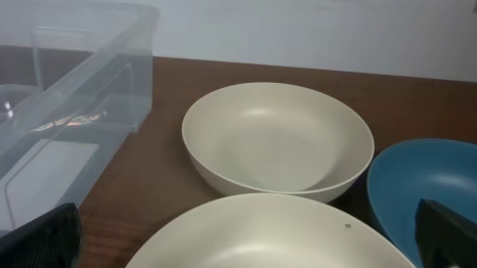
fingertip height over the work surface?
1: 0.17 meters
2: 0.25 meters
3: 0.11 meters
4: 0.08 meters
1
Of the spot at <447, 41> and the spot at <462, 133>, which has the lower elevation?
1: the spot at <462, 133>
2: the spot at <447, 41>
1
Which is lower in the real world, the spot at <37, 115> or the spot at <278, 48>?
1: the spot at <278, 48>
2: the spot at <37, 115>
1
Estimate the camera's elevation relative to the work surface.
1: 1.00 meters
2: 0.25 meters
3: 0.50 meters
2
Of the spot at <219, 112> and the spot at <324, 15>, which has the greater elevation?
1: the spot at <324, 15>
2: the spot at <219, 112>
1
